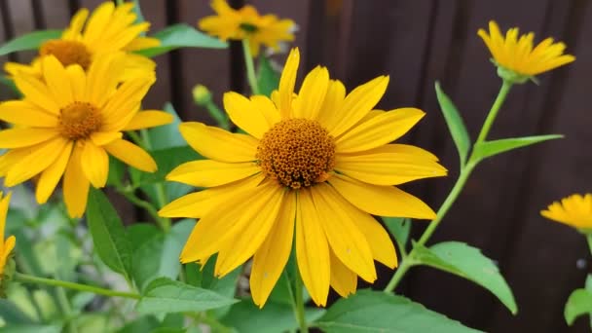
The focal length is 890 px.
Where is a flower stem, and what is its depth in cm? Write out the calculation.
Location: (453, 191)
Opposite edges: (388, 292), (511, 84)
Apparent span = sqrt((511 - 388)^2 + (292 - 84)^2) = 242 px
Actual span: about 6.9 cm
Depth = focal length * actual span / apparent span = 890 * 6.9 / 242 = 25.4 cm
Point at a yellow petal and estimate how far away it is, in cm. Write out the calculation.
Location: (312, 249)
Opposite edges: (303, 189), (320, 305)
Apparent span = sqrt((320 - 303)^2 + (305 - 189)^2) = 117 px
Actual span: about 2.8 cm
Depth = focal length * actual span / apparent span = 890 * 2.8 / 117 = 21.3 cm
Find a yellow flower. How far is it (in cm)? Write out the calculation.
Location: (302, 183)
Opposite edges: (162, 214), (434, 156)
Apparent span = sqrt((434 - 162)^2 + (214 - 156)^2) = 278 px
Actual span: about 6.9 cm
Depth = focal length * actual span / apparent span = 890 * 6.9 / 278 = 22.1 cm
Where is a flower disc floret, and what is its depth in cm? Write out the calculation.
Location: (297, 153)
Opposite edges: (257, 151), (334, 154)
Apparent span = sqrt((334 - 257)^2 + (154 - 151)^2) = 77 px
Actual span: about 1.9 cm
Depth = focal length * actual span / apparent span = 890 * 1.9 / 77 = 22.0 cm
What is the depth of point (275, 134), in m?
0.22
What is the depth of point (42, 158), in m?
0.25
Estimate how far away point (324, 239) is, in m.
0.21
